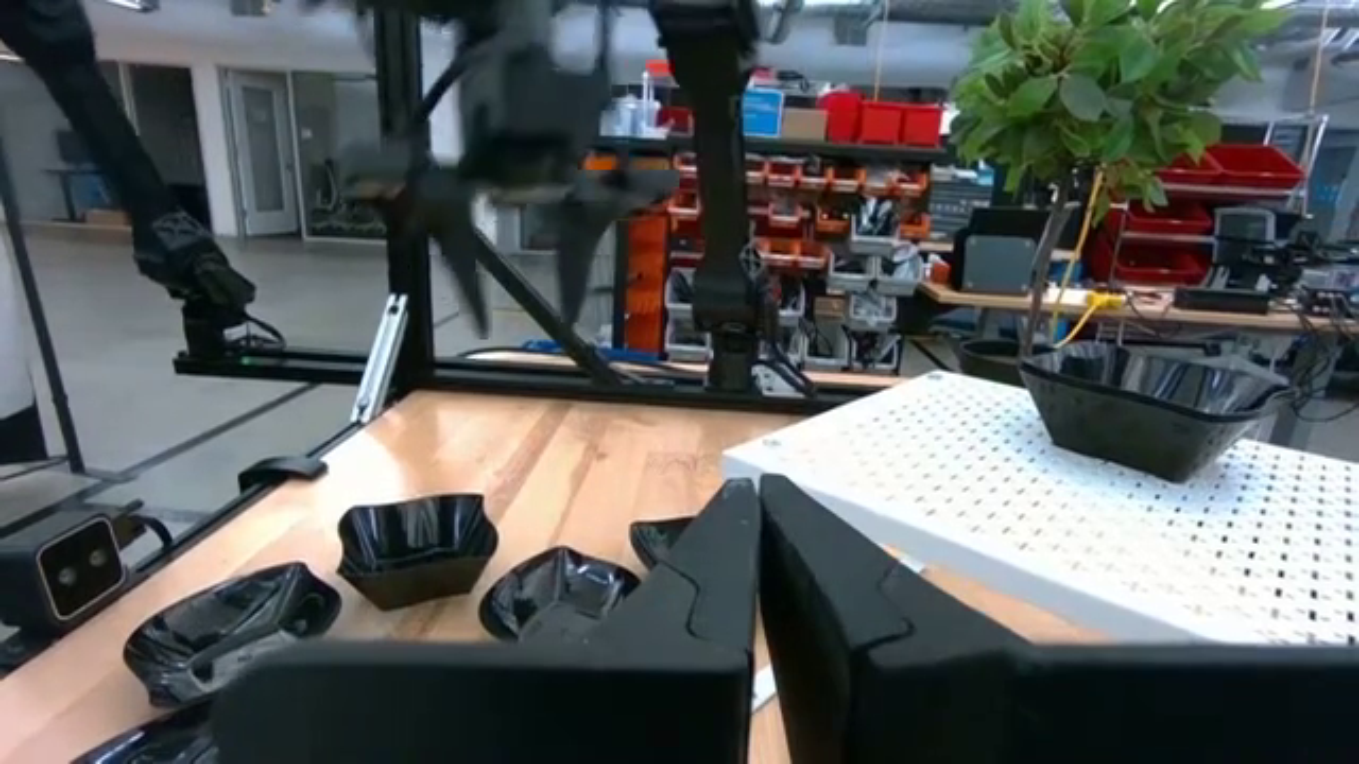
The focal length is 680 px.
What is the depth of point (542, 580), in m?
0.39
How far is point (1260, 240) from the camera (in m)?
3.43
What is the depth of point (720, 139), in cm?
64.5
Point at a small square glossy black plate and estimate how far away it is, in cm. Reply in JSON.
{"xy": [398, 529], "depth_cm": 44.1}
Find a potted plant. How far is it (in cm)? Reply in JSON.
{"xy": [1092, 81], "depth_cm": 50.3}
